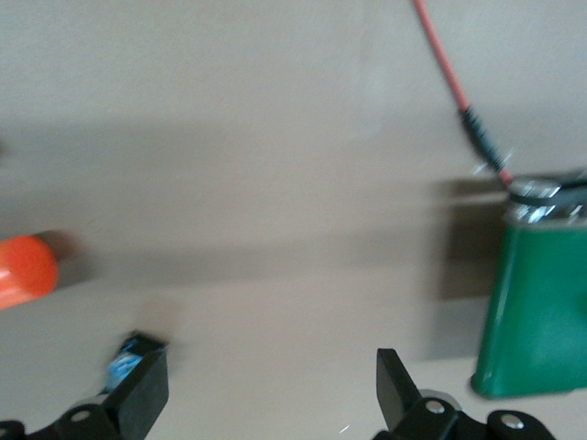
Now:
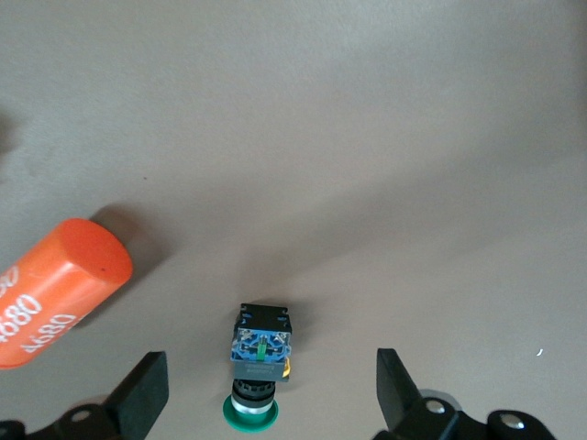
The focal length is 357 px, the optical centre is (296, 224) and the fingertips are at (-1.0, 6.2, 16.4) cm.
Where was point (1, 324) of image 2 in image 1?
out of view
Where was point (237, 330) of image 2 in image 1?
[121, 351]
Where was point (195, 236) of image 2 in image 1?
[115, 271]
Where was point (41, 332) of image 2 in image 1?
out of view
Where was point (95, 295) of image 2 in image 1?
[16, 300]
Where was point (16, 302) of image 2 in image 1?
out of view
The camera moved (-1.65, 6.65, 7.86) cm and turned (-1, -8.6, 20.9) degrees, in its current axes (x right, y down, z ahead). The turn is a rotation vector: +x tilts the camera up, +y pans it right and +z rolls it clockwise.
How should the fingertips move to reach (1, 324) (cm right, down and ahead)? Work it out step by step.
Same point in image 1: out of view, so can't triangulate
Depth ~ 18.1 cm
Right of the camera = (x - centre x) * depth / focal length = (1 - 296) * 18.1 / 357 = -15.0 cm
Down from the camera = (y - centre y) * depth / focal length = (324 - 224) * 18.1 / 357 = 5.1 cm
Offset = (right, down, depth) - fingertips = (-15.0, 5.1, 18.1) - (-1.0, 6.2, 16.4) = (-14.0, -1.1, 1.7) cm
If I closed now, would that point be between the fingertips? no
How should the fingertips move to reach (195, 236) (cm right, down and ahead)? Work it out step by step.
Same point in image 1: (115, 271)
Lens distortion: small
With the camera's turn undone = (115, 271) rotated by (1, 8.6, -20.9) degrees = (203, 311)
Shift in y = 311 - 236 = 75 px
Pixels from centre = 311 - 224 = 87 px
Depth = (focal length * move down - pixels from centre * move ahead) / shift = (357 * 6.65 - 87 * 7.86) / 75 = (2374.05 - 683.82) / 75 = 1690.23 / 75 = 22.5 cm
Right of the camera = (x - centre x) * depth / focal length = (195 - 296) * 22.5 / 357 = -6.4 cm
Down from the camera = (y - centre y) * depth / focal length = (236 - 224) * 22.5 / 357 = 0.8 cm
Offset = (right, down, depth) - fingertips = (-6.4, 0.8, 22.5) - (-1.0, 6.2, 16.4) = (-5.4, -5.4, 6.1) cm
If I closed now, would that point be between the fingertips? no
